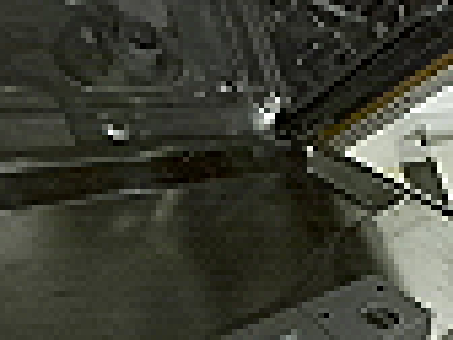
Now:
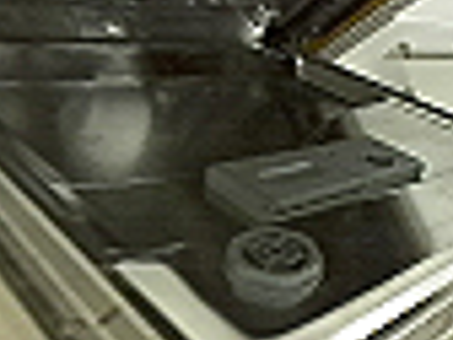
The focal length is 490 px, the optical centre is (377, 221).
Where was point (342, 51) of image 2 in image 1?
[355, 140]
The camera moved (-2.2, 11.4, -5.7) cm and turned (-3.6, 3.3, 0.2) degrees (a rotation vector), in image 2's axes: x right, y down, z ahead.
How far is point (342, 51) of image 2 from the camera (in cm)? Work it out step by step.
Match in image 1: (355, 140)
Lens distortion: small
Corrected for the turn = (355, 140) rotated by (3.6, -3.3, -0.2) degrees = (326, 108)
Shift in y = 108 - 51 = 57 px
Pixels from centre = 108 - 221 = -113 px
Depth = (focal length · move down - pixels from centre · move ahead) / shift = (490 · 11.4 - (-113) · (-5.7)) / 57 = (5586 - 644.1) / 57 = 4941.9 / 57 = 86.7 cm
